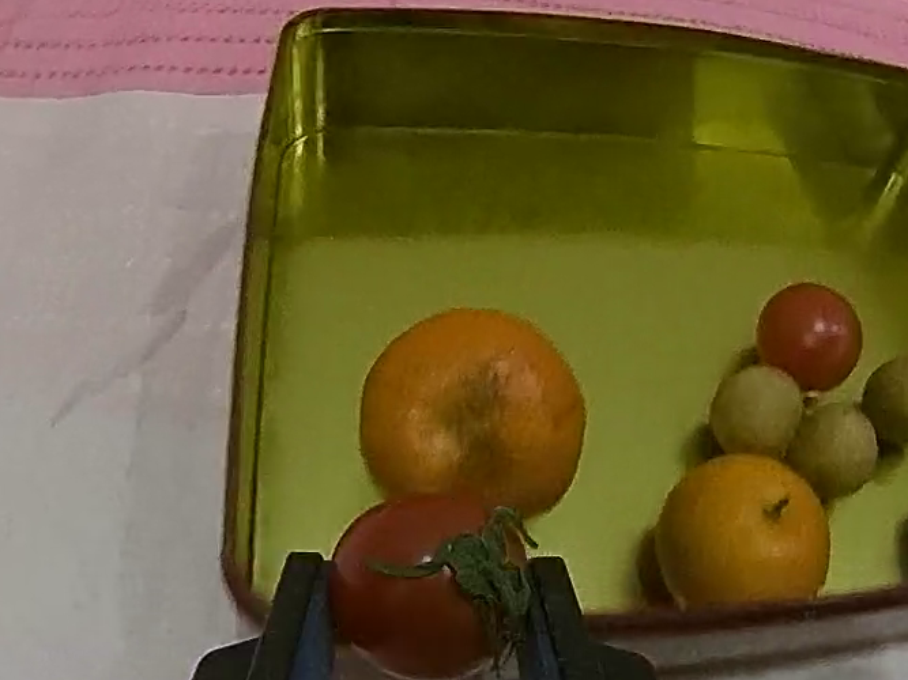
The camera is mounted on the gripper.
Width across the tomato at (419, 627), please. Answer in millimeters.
26 mm
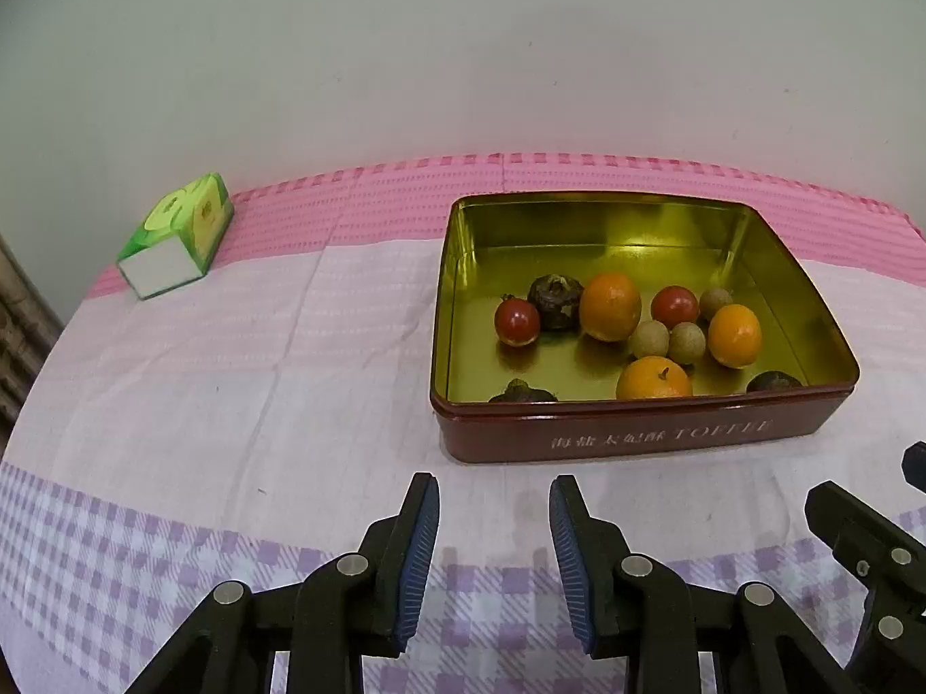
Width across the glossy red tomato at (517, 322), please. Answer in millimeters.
26 mm
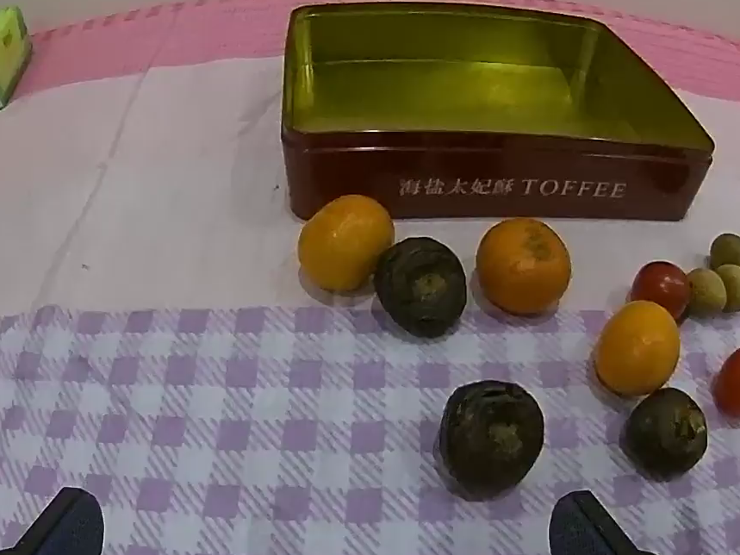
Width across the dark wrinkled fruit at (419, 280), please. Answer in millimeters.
37 mm
